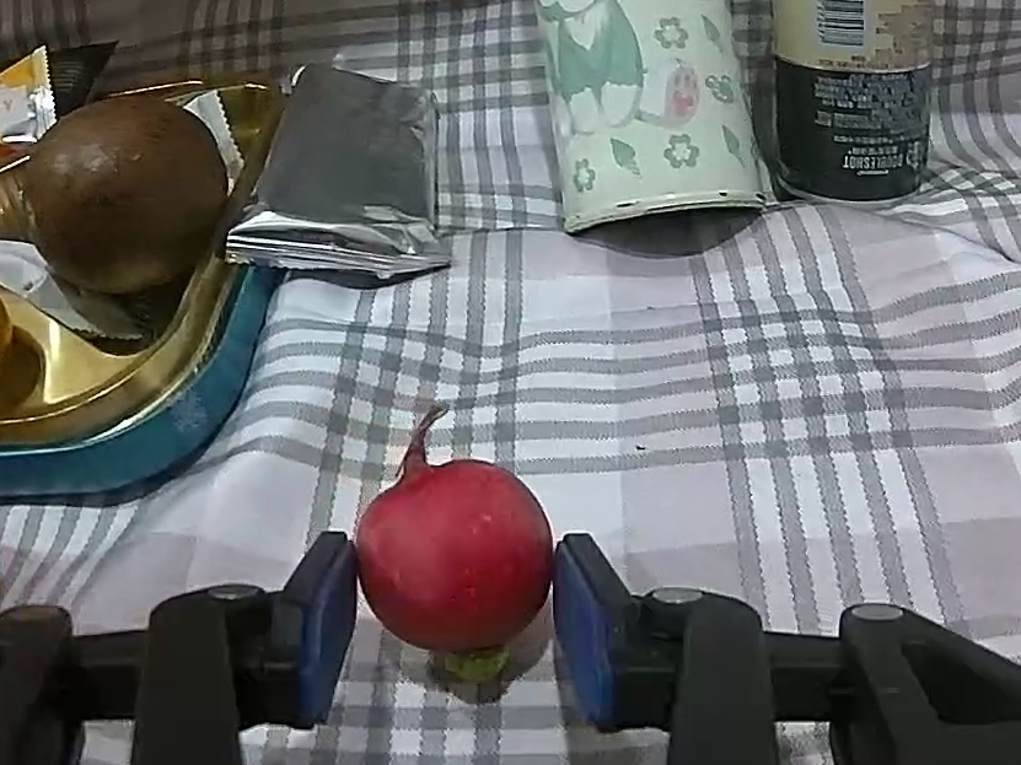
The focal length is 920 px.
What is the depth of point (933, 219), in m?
0.261
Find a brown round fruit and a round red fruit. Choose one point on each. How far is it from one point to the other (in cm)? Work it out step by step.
Brown round fruit: at (129, 194), depth ~ 24.3 cm
Round red fruit: at (455, 550), depth ~ 13.4 cm
Difference across the image ~ 11.6 cm
Depth difference = 24.3 - 13.4 = 10.9 cm
Distance = sqrt(difference across the image**2 + depth difference**2) = sqrt(11.6**2 + 10.9**2) = 15.9 cm
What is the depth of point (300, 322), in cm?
25.3
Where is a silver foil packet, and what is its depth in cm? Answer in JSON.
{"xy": [350, 176], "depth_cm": 29.1}
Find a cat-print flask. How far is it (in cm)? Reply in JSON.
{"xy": [633, 16], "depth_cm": 25.8}
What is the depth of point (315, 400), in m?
0.232
